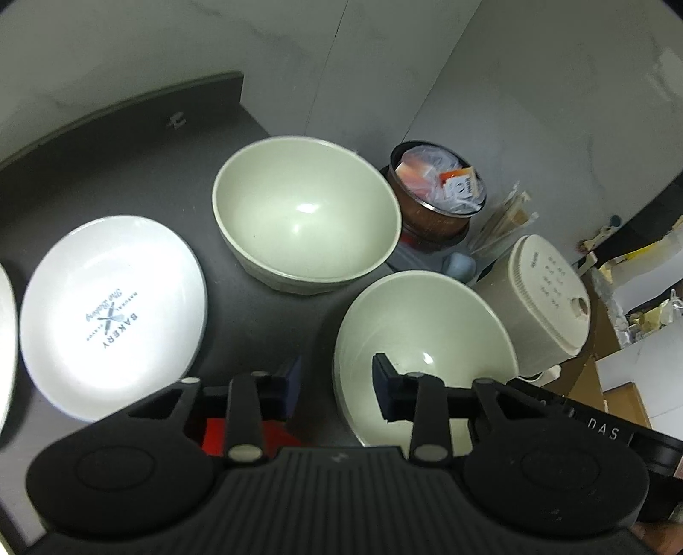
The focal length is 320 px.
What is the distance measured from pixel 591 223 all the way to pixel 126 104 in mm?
870

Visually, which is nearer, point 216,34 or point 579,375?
point 216,34

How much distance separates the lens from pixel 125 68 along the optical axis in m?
0.239

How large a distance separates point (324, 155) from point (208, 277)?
0.153 metres

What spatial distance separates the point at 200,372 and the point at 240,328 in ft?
0.162

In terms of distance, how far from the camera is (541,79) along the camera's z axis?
47.2cm

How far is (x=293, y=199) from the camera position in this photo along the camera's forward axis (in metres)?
0.300

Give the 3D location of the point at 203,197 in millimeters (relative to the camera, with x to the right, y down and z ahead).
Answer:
(-137, -90, 298)

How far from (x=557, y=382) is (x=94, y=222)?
0.935 metres

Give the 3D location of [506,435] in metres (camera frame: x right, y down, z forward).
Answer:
(0.039, 0.035, 0.060)

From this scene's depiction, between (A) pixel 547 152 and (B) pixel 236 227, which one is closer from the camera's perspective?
(B) pixel 236 227

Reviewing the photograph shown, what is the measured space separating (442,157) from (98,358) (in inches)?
27.33

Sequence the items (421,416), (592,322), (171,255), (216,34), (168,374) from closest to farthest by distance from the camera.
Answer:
(421,416) → (168,374) → (171,255) → (216,34) → (592,322)

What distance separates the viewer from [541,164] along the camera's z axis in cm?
57.9

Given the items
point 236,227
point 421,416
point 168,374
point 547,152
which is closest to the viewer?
point 421,416

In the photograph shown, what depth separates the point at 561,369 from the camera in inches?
26.66

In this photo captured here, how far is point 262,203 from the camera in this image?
0.284 m

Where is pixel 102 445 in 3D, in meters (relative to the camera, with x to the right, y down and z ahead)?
(-0.053, 0.036, 0.050)

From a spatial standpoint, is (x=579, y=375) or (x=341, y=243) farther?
(x=579, y=375)

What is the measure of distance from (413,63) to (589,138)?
0.416 metres

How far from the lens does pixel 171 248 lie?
234 mm

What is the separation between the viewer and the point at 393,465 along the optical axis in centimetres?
5.6

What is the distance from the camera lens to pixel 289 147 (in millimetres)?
271
